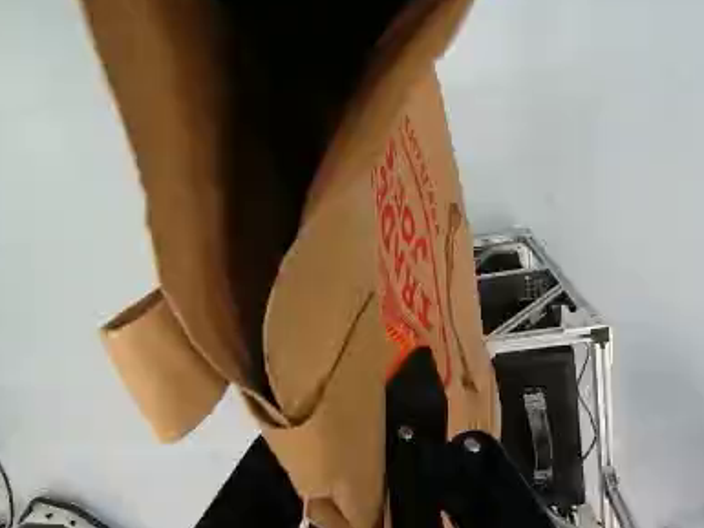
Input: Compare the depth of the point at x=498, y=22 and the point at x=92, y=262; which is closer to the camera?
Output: point at x=498, y=22
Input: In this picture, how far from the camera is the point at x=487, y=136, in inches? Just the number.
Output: 41.7
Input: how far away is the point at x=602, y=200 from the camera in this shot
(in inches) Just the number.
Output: 41.9
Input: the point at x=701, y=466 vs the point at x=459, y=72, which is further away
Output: point at x=701, y=466
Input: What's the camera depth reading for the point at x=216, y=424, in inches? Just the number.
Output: 59.8
